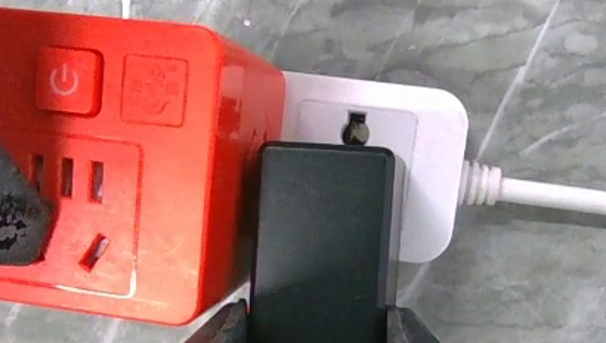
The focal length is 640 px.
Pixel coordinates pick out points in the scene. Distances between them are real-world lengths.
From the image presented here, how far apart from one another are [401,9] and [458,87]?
3.2 cm

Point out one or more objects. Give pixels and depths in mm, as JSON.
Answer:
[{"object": "black rectangular plug", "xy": [319, 275], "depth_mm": 135}]

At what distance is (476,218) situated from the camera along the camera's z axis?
0.204m

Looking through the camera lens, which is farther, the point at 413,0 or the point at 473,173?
the point at 413,0

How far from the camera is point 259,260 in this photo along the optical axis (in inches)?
5.37

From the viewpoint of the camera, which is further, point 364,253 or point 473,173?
point 473,173

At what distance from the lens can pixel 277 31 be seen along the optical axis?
22.2 cm

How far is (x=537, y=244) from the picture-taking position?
0.200 m

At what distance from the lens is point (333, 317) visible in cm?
13.4

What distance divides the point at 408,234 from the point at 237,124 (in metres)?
0.060

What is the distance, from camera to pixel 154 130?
0.127 metres

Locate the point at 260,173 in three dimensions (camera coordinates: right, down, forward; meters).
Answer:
(-0.009, 0.001, 0.138)

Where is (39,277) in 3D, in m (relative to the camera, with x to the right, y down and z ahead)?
(-0.053, 0.021, 0.131)

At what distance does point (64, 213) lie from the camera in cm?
13.0

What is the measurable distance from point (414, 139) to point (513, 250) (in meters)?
0.058

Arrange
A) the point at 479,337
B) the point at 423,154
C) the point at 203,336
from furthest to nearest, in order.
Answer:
the point at 479,337
the point at 423,154
the point at 203,336

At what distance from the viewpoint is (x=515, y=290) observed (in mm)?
200

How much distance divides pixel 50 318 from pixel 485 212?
0.155 meters
